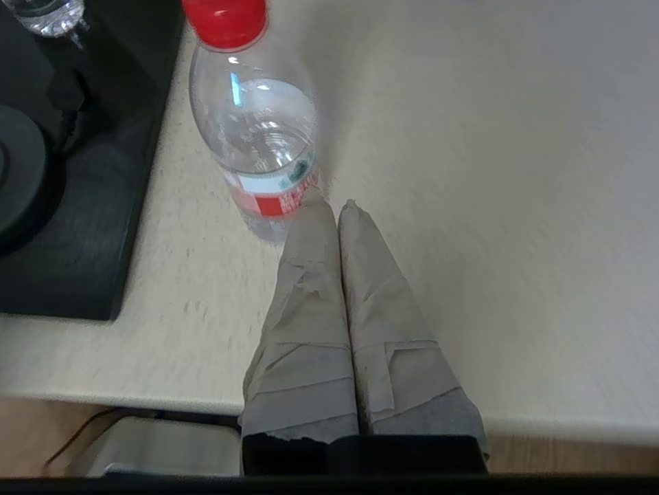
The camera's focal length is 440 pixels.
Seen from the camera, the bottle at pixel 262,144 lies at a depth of 20.7 cm.
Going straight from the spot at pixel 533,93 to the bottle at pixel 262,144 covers 25.2 cm.
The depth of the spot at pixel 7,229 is 32.5 cm.
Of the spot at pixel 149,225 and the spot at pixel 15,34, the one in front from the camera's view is the spot at pixel 149,225.
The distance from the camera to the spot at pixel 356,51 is 37.9 cm.
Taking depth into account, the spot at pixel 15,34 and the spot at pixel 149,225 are 26.6 cm apart.
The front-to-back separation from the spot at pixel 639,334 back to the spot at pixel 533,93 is 6.4 cm.
